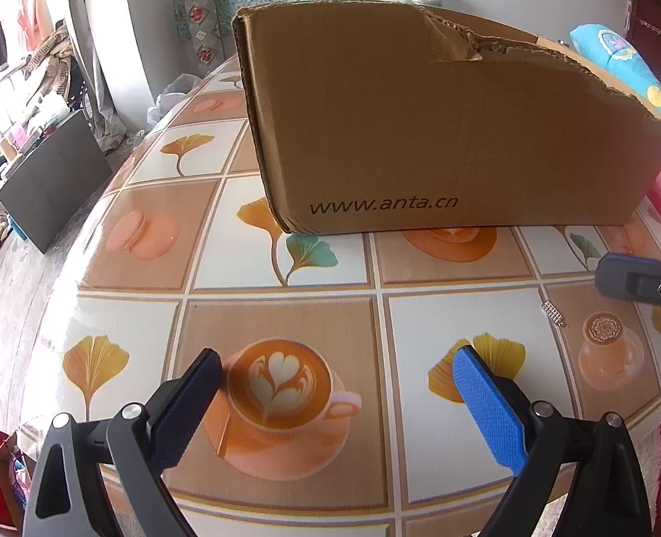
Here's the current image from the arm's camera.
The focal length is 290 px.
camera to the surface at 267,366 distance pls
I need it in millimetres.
116 mm
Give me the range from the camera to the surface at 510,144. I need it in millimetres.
107 mm
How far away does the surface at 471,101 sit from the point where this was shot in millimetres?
91 mm
